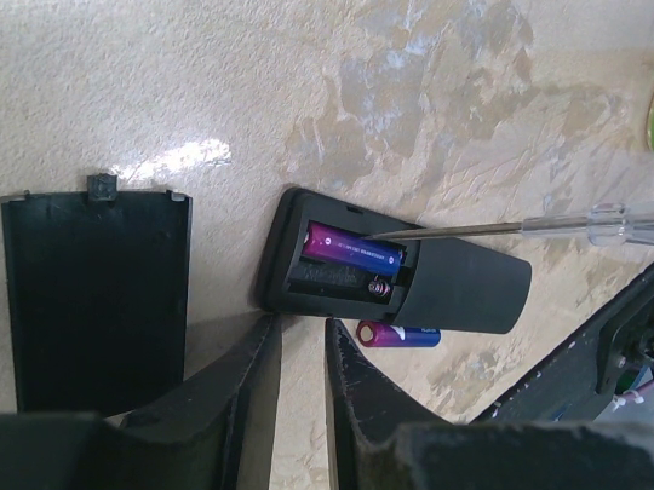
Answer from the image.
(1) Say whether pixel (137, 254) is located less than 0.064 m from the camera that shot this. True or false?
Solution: false
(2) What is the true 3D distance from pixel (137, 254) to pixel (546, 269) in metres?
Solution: 0.234 m
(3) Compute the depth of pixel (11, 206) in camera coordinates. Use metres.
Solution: 0.091 m
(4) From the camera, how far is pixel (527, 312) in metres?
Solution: 0.273 m
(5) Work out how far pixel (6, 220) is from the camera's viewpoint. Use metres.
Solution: 0.091 m
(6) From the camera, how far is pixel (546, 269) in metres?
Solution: 0.270 m
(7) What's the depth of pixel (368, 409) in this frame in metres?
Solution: 0.078 m
